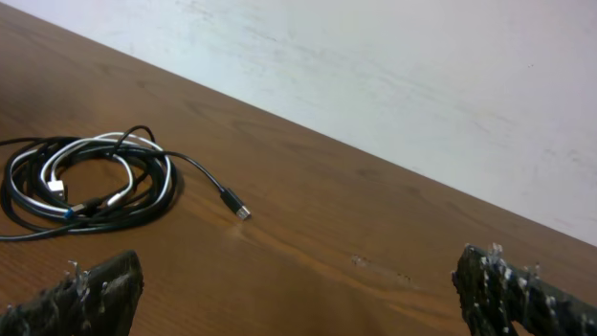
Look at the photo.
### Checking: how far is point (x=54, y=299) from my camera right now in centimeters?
6.5 centimetres

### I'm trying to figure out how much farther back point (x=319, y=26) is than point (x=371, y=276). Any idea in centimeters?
20.5 centimetres

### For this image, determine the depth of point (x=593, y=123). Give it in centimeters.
49.8 centimetres

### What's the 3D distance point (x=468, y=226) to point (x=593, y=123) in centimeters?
25.9 centimetres

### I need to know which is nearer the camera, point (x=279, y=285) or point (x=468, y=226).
point (x=279, y=285)

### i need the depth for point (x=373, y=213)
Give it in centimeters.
44.4 centimetres

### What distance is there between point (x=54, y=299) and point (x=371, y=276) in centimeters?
32.0 centimetres

